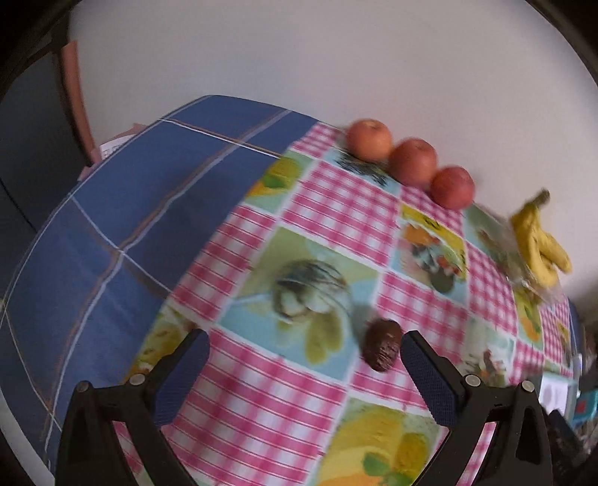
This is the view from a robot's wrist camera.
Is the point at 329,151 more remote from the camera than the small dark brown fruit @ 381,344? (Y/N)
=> Y
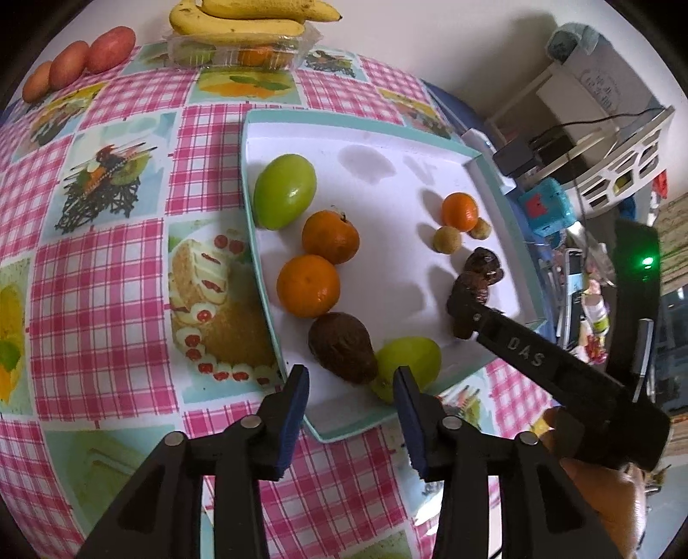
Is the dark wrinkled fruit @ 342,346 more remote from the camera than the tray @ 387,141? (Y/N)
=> N
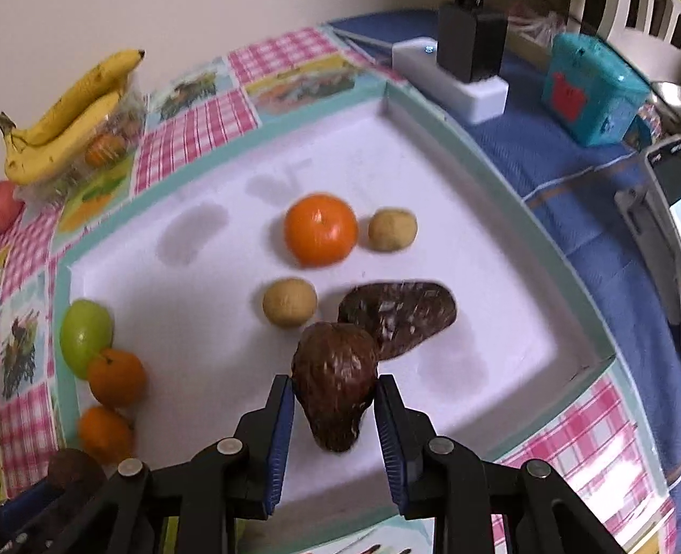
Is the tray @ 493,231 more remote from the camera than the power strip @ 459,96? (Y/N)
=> N
